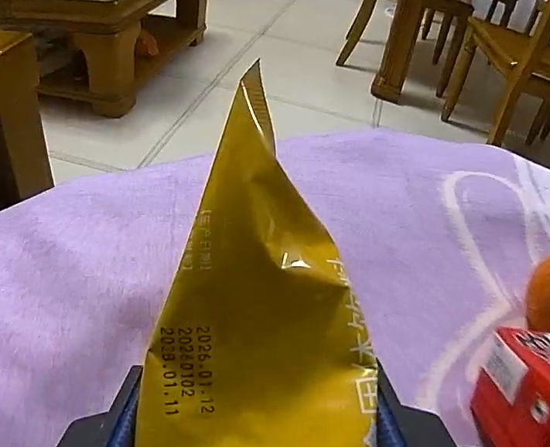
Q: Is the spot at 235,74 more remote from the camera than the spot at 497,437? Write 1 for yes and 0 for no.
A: 1
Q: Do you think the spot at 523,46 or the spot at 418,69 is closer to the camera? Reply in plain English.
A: Between the spot at 523,46 and the spot at 418,69, the one that comes first in depth is the spot at 523,46.
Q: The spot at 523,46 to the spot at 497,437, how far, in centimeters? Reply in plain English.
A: In the real scene, the spot at 523,46 and the spot at 497,437 are separated by 158 cm, point to point.
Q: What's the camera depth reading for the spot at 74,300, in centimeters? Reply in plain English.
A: The camera depth at the spot at 74,300 is 15 cm.
